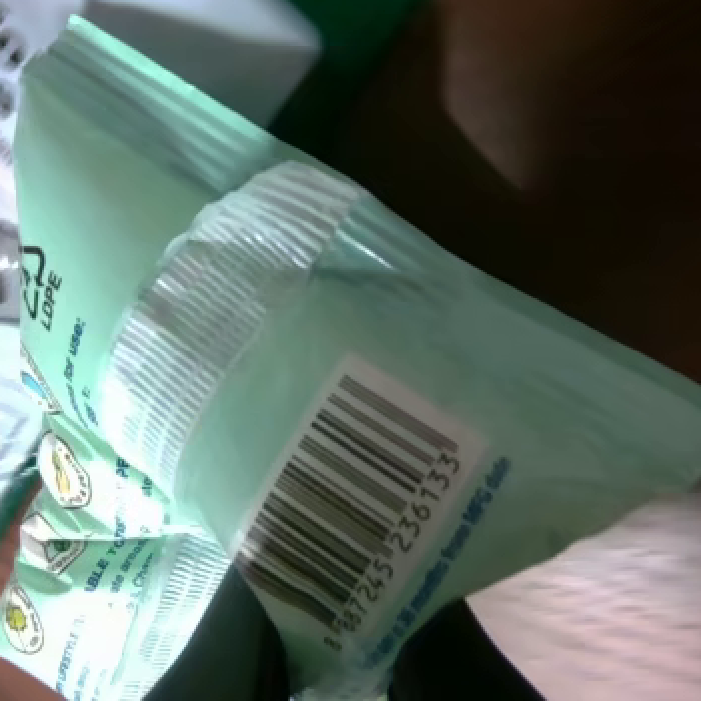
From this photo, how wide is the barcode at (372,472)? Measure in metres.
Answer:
The estimated width of the barcode at (372,472) is 0.016 metres.
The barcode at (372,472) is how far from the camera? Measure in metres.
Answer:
The distance between the lens and the barcode at (372,472) is 0.064 metres.
